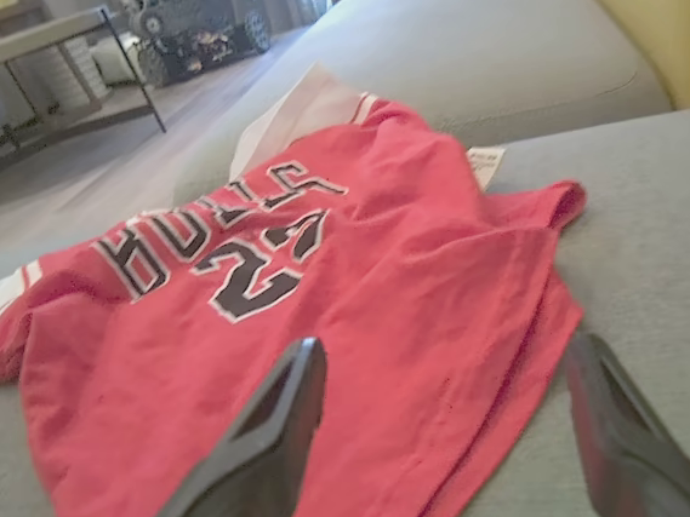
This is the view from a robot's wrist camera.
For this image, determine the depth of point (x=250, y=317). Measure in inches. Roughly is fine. Somewhere near 11 in.
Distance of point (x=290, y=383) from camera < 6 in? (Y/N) Y
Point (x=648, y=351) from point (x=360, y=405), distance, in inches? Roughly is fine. About 4 in apart.
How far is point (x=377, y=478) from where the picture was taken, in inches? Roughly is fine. Roughly 7 in.
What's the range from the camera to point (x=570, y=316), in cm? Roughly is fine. About 21 cm.
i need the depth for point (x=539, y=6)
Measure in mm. The camera is 816 mm from point (x=539, y=6).
